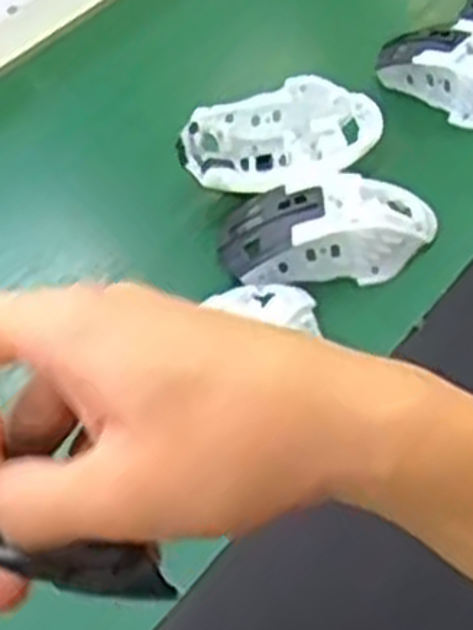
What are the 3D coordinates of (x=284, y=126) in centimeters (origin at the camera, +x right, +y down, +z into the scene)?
(2.8, -11.2, 62.6)

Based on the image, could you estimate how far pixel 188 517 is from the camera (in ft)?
0.89

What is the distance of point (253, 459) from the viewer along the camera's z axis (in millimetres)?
269

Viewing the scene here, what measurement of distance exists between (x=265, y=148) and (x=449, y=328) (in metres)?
0.18

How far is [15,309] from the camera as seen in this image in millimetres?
298

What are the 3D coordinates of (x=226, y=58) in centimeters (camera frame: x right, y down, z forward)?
(-1.8, -43.8, 179.6)

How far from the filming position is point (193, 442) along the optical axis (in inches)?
10.60

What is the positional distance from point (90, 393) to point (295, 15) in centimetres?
153.8

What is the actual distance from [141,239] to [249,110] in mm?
914

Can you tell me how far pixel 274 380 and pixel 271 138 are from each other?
37.3cm

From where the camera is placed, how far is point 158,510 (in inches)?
10.61

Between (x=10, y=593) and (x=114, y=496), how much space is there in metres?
0.07

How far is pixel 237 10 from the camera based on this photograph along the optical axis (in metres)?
1.73

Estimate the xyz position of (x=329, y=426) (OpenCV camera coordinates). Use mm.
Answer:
(24, 28, 271)

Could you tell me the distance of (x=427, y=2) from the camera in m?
1.64

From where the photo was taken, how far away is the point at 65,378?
0.947ft

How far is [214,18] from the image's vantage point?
1741mm
